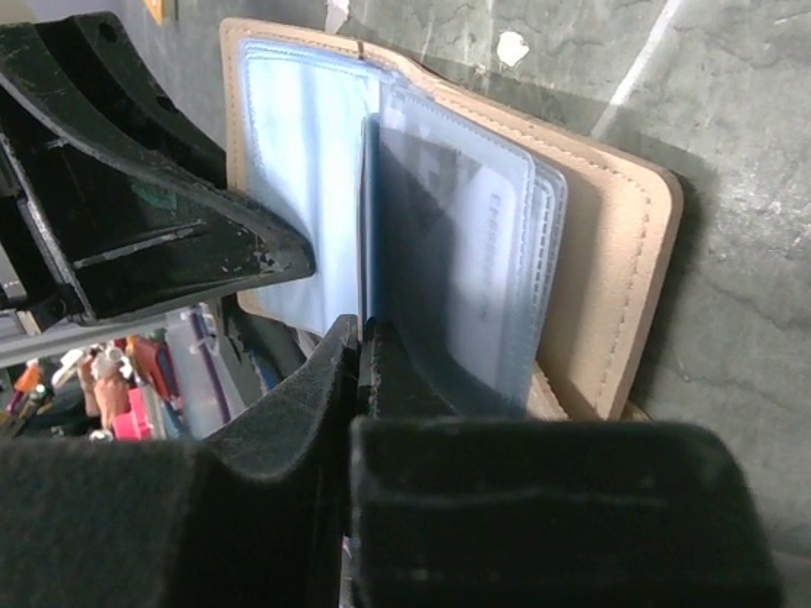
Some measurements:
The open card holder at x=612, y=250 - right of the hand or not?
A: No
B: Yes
B: Yes
